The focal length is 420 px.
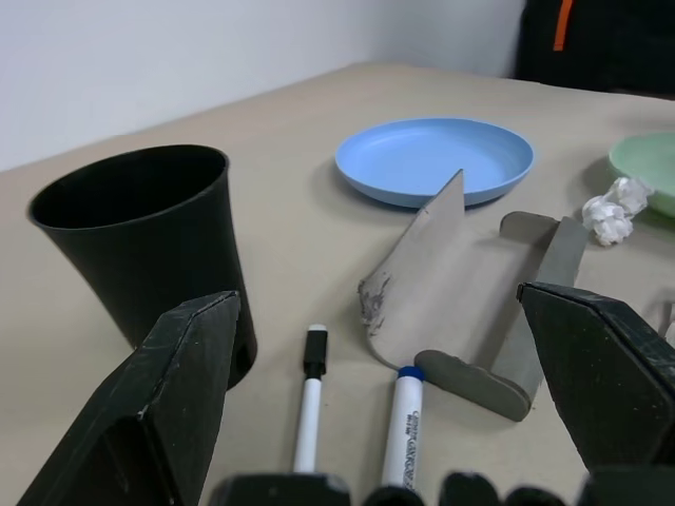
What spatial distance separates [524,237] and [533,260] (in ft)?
0.067

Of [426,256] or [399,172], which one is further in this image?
[399,172]

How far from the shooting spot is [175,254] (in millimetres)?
163

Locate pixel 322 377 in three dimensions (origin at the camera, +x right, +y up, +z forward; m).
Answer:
(-0.008, -0.067, 0.225)

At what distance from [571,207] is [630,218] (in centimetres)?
4.2

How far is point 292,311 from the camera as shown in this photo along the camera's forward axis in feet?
0.874

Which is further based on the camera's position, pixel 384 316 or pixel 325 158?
pixel 325 158

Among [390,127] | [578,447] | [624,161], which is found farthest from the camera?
[390,127]

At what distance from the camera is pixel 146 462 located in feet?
0.198

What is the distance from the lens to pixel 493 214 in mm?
334

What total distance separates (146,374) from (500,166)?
395 millimetres

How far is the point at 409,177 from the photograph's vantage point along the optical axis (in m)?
0.399

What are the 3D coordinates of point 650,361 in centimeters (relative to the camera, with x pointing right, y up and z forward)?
(4.9, -1.7, 6.4)

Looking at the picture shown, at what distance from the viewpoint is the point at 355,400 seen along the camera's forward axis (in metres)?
0.211

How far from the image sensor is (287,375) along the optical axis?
227mm

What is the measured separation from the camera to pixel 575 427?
8.1cm

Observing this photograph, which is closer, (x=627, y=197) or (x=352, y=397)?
(x=352, y=397)

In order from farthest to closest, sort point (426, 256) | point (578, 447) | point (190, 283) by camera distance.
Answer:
1. point (426, 256)
2. point (190, 283)
3. point (578, 447)

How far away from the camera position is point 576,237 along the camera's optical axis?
261 millimetres

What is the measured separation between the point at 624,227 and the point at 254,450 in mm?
285

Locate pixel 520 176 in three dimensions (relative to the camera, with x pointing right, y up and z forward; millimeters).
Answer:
(151, 65, 341)

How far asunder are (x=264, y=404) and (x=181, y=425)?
0.156 m

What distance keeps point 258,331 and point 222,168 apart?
11.0 centimetres
